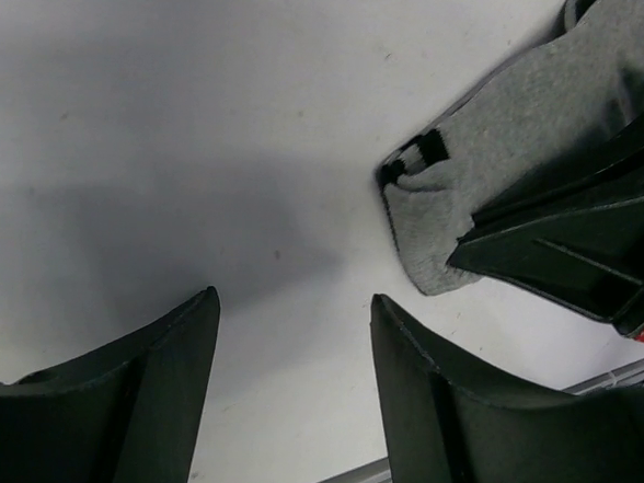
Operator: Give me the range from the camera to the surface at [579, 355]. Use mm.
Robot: The surface at [579, 355] sits about 432mm away.
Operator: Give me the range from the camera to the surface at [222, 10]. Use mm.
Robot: The surface at [222, 10] sits about 109mm away.
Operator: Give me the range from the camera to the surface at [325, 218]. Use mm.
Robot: The surface at [325, 218] sits about 162mm away.
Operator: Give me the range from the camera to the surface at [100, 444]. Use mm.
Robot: The surface at [100, 444] sits about 66mm away.
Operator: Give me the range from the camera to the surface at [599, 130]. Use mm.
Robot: The surface at [599, 130] sits about 218mm away.
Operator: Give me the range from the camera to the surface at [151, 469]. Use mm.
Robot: The surface at [151, 469] sits about 87mm away.
